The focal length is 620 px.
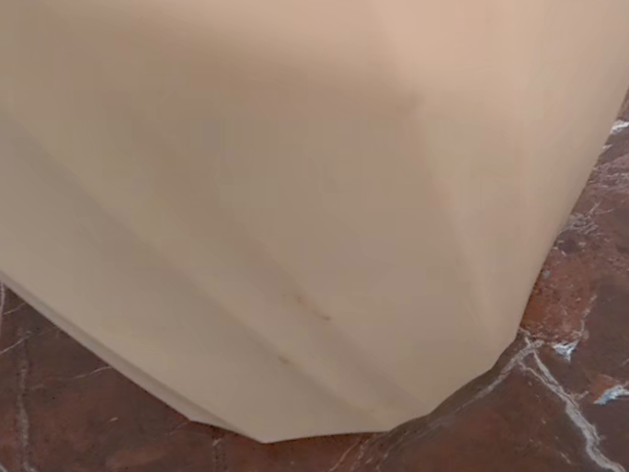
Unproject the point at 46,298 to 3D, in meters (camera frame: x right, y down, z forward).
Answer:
(-0.048, 0.012, 0.128)

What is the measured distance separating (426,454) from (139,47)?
0.452ft

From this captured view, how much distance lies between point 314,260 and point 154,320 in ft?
0.122

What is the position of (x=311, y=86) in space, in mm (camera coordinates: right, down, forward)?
(0, -16, 76)

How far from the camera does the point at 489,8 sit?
73 millimetres

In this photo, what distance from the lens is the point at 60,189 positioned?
0.305ft

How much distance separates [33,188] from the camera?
94 millimetres

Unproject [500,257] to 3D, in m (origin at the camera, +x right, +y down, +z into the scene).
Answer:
(0.038, 0.004, 0.121)

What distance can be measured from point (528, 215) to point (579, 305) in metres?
0.094

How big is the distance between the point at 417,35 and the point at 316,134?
0.018 m

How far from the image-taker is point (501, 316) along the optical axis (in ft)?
0.500

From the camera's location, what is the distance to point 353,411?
16.1 cm

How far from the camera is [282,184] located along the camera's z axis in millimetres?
89

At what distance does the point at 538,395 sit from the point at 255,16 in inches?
5.81

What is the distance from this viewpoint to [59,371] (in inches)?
8.65

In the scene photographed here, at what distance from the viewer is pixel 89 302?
12.4cm

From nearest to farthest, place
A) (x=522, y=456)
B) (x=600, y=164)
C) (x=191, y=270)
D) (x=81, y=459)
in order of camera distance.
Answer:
(x=191, y=270), (x=522, y=456), (x=81, y=459), (x=600, y=164)

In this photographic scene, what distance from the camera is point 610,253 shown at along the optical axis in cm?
20.6

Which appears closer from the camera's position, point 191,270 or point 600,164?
point 191,270

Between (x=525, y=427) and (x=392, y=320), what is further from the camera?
(x=525, y=427)

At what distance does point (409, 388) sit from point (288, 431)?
0.039 metres

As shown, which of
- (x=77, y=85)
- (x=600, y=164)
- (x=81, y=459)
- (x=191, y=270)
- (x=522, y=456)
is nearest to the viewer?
(x=77, y=85)

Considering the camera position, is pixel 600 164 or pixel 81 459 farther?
pixel 600 164
